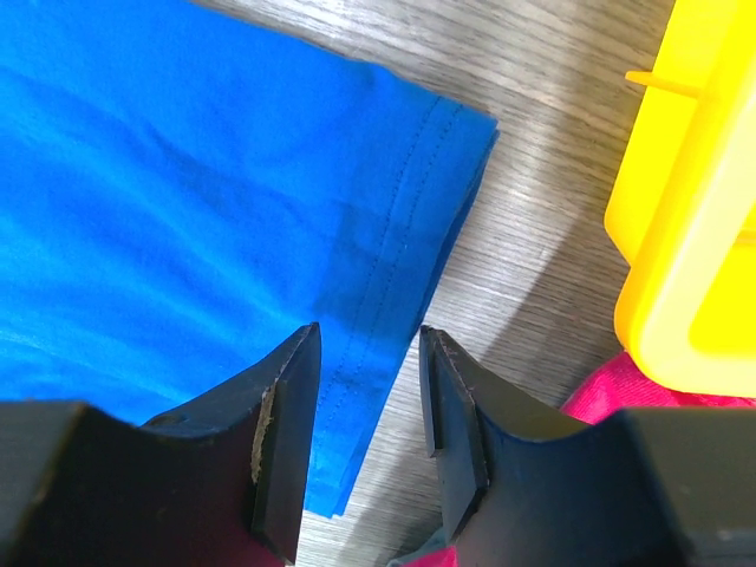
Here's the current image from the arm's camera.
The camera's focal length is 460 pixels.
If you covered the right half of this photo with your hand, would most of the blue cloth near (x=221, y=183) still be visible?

yes

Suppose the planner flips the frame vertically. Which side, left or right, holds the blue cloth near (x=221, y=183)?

left

